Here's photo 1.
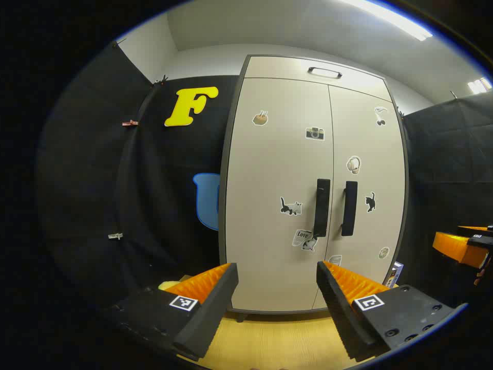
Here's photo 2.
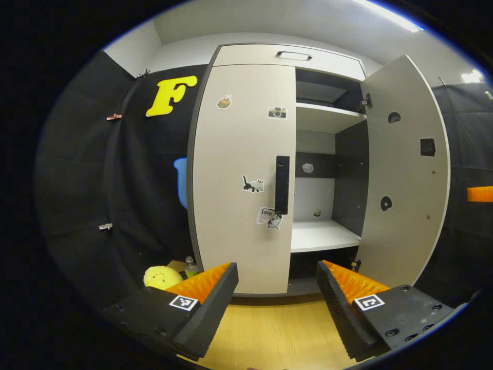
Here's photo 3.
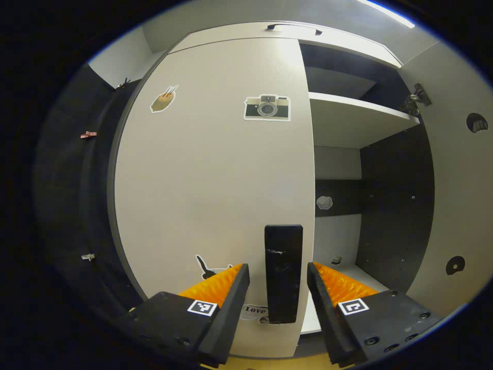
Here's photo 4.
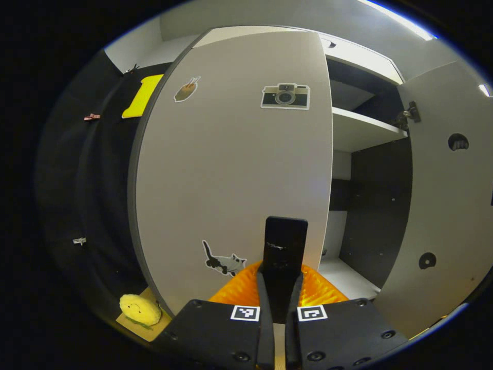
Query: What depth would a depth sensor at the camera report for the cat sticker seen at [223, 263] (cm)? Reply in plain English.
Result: Roughly 16.6 cm from the viewpoint.
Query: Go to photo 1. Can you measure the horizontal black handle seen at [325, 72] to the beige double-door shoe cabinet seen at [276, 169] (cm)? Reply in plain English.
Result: Somewhere around 40.6 cm.
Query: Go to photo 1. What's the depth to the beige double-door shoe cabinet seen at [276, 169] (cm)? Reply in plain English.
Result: It's about 36.9 cm away.
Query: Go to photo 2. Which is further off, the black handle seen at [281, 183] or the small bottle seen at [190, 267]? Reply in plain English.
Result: The small bottle is deeper.
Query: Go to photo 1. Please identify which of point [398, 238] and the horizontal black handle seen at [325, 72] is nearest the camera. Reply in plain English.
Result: Point [398, 238] is closest.
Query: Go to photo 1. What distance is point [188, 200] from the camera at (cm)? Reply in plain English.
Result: I'd estimate 78.1 cm.
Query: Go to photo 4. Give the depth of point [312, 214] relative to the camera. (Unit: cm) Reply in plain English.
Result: About 13.7 cm.
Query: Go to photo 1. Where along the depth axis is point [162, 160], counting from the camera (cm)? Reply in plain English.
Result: 79.2 cm from the camera.
